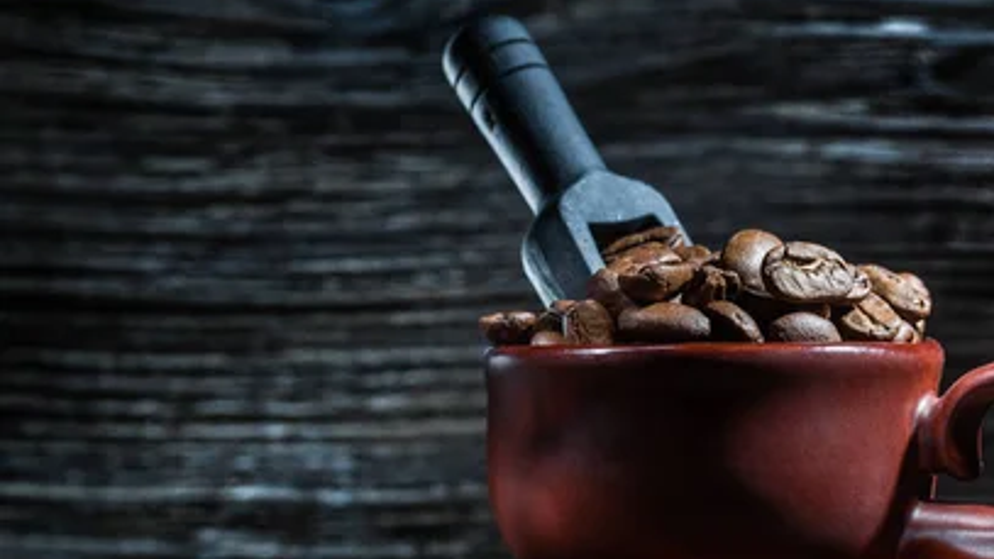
Tell me how far it is between the black scoop at pixel (545, 157) and the brown ceramic cup at pixel (760, 494). (Unit: inches) No need to be exact. Number only. -> 3
please estimate depth for the black scoop
(Unit: inches) No need to be exact. Number only. -> 19
